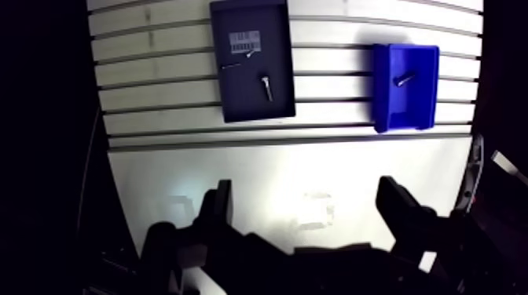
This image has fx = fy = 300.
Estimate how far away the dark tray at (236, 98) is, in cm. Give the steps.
Physical size ≈ 12.9 cm
Edges: (216, 62), (291, 55)
Size in pixels = sqrt((291 - 216)^2 + (62 - 55)^2) = 75 px
Depth = focal length * physical size / size in pixels = 300 * 12.9 / 75 = 51.6 cm
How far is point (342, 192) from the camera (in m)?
0.601
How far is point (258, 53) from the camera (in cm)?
49.7
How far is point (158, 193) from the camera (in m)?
0.598
